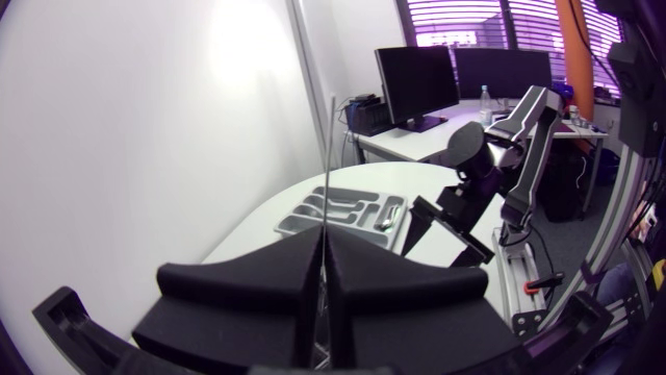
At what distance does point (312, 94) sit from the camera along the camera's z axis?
1.03 m

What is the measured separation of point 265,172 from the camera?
1.07 metres

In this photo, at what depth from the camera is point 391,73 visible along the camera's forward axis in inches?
48.81

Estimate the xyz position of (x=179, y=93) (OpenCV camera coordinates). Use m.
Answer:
(-0.474, -0.253, 0.645)

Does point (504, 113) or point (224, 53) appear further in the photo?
point (504, 113)

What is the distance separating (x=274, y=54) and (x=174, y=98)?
2.162ft

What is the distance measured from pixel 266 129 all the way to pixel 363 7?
5.632 feet

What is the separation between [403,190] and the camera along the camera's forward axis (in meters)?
0.86

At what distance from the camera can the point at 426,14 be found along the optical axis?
1.84 m

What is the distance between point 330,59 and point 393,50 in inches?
29.82

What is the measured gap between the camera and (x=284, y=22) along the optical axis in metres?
1.20

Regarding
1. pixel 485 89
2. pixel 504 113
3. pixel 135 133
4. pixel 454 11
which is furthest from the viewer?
pixel 454 11

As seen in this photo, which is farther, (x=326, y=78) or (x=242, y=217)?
(x=326, y=78)

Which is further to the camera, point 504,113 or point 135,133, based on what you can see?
point 504,113

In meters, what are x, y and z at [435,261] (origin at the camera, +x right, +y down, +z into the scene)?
(0.281, 0.230, 0.512)

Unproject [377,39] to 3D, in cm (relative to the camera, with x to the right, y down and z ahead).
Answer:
(51.8, -125.7, 197.9)

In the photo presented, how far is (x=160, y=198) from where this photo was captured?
1.923 ft

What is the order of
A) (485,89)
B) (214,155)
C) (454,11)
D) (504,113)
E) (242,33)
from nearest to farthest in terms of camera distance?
(214,155)
(242,33)
(485,89)
(504,113)
(454,11)

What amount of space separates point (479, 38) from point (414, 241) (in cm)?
247.8

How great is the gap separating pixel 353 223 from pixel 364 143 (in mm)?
926

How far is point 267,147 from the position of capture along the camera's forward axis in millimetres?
1085

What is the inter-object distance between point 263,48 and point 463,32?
2033mm

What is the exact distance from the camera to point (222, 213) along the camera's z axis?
2.701 feet
